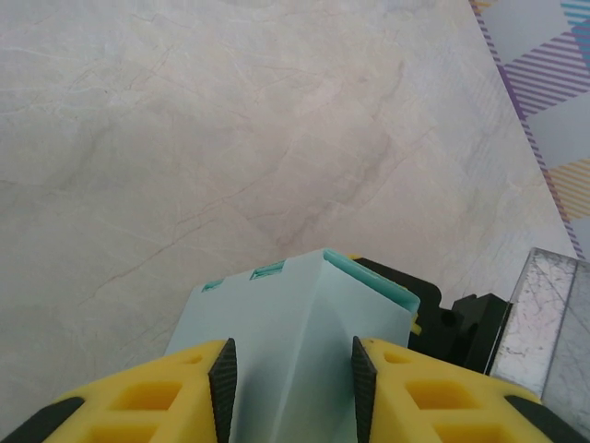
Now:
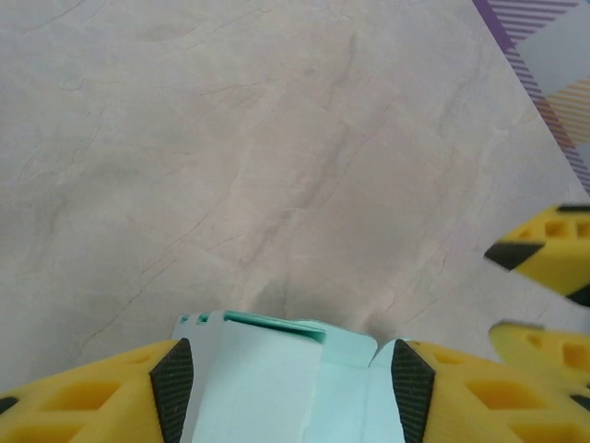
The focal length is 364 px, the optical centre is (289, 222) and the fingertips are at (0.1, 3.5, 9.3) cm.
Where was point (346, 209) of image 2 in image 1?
[382, 217]
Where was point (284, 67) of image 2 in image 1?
[341, 68]
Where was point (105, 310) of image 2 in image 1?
[131, 253]
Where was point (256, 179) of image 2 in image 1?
[304, 163]
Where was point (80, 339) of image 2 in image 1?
[97, 279]
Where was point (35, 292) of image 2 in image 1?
[59, 211]
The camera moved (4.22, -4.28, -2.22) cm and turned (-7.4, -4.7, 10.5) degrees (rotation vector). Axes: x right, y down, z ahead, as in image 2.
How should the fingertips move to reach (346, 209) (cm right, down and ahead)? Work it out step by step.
Same point in image 1: (382, 217)
Lens distortion: small
Without the rotation = (382, 217) rotated by (7.4, 4.7, -10.5) degrees = (409, 149)
Shift in x = 409 - 346 = 63 px
Pixels from centre = 409 - 289 = 120 px
Depth = (focal length × move right - pixels from centre × move ahead) / shift = (364 × 4.22 - 120 × (-2.22)) / 63 = (1536.08 - (-266.4)) / 63 = 1802.48 / 63 = 28.6 cm
Right of the camera = (x - centre x) × depth / focal length = (346 - 289) × 28.6 / 364 = 4.5 cm
Down from the camera = (y - centre y) × depth / focal length = (209 - 222) × 28.6 / 364 = -1.0 cm
Offset = (right, down, depth) - fingertips = (4.5, -1.0, 28.6) - (0.1, 3.5, 9.3) = (4.4, -4.5, 19.3) cm
Between the fingers? no
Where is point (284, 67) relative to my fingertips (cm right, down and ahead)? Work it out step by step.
Same point in image 1: (341, 68)
Lens distortion: small
Without the rotation = (341, 68) rotated by (7.4, 4.7, -10.5) degrees = (340, -4)
Shift in y = -4 - 67 = -71 px
Pixels from centre = -4 - 222 = -226 px
Depth = (focal length × move down - pixels from centre × move ahead) / shift = (364 × (-4.28) - (-226) × (-2.22)) / (-71) = (-1557.92 - 501.72) / (-71) = -2059.64 / (-71) = 29.0 cm
Right of the camera = (x - centre x) × depth / focal length = (284 - 289) × 29.0 / 364 = -0.4 cm
Down from the camera = (y - centre y) × depth / focal length = (67 - 222) × 29.0 / 364 = -12.3 cm
Offset = (right, down, depth) - fingertips = (-0.4, -12.3, 29.0) - (0.1, 3.5, 9.3) = (-0.5, -15.8, 19.7) cm
Between the fingers? no
